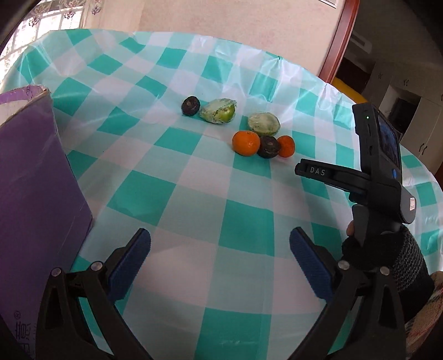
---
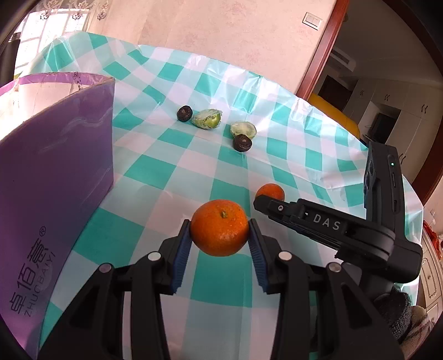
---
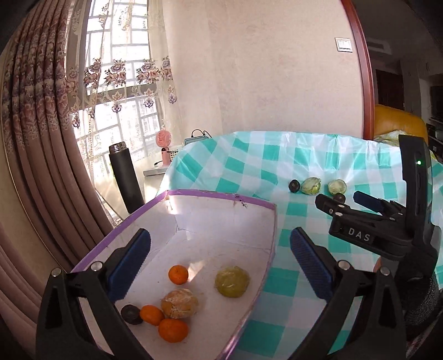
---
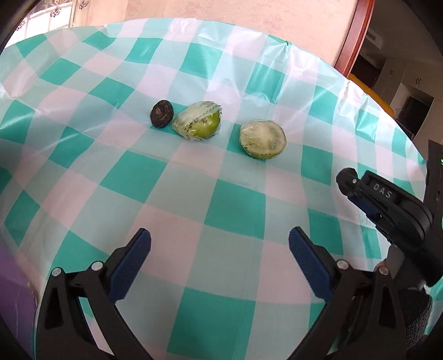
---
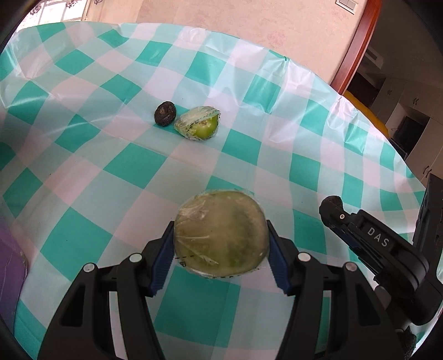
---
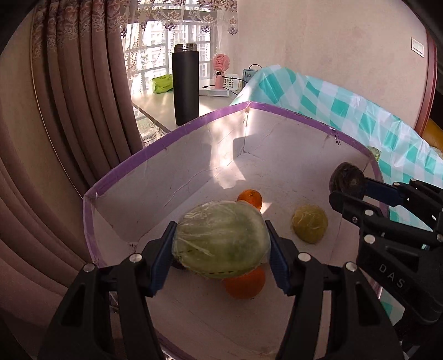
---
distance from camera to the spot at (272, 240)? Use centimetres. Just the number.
9.3

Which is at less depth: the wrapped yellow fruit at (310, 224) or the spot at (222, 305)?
spot at (222, 305)

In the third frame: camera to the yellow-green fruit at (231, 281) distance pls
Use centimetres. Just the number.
24.4

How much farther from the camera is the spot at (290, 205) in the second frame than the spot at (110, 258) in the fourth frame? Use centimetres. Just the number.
7.4

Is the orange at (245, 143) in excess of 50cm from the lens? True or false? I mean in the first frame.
False

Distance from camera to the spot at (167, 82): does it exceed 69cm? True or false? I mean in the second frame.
False

